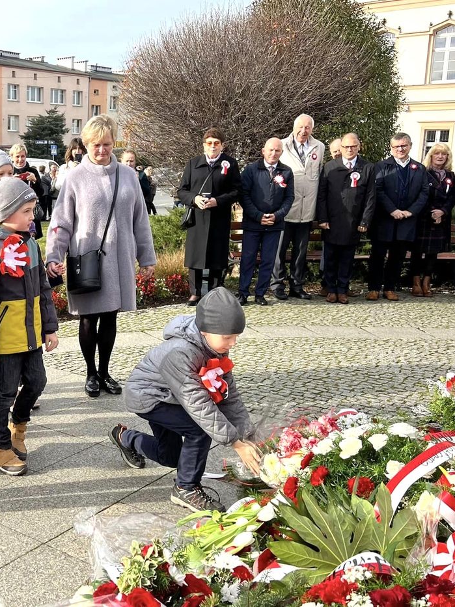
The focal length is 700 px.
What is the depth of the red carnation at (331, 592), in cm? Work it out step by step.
Edges: (304, 598), (358, 586)
True span ≈ 14.3 cm
Span in the image = √((358 − 304)² + (598 − 586)²) = 55 px
Distance from the camera = focal length × true span / span in the image = 700 × 14.3 / 55 = 182.0 cm
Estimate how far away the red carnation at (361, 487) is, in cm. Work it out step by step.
Edges: (346, 487), (374, 487)
True span ≈ 10.0 cm
Span in the image = 374 − 346 = 28 px
Distance from the camera = focal length × true span / span in the image = 700 × 10.0 / 28 = 250.0 cm
